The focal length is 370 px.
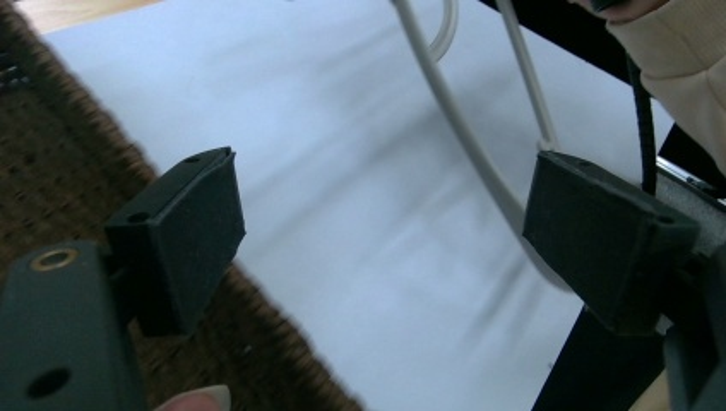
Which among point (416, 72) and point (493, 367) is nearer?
point (493, 367)

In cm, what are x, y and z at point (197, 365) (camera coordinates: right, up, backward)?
(-9.4, -9.1, -21.0)

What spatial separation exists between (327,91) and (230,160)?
11.63 inches

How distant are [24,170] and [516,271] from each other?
1.203 ft

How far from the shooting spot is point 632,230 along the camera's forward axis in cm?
7.0

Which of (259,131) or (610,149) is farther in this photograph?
(610,149)

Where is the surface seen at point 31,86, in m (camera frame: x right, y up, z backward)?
(-0.263, 0.095, -0.292)

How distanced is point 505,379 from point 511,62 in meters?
0.391

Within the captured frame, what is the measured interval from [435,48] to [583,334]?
0.349m

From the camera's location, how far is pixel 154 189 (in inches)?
2.97

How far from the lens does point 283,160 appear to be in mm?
310

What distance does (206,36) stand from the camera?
382 mm

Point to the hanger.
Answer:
(468, 136)

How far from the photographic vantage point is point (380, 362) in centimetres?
23.3

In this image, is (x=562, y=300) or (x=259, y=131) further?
(x=259, y=131)

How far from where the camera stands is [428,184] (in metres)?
0.328

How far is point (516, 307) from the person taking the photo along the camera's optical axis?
0.275 metres

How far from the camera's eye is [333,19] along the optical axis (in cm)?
44.7
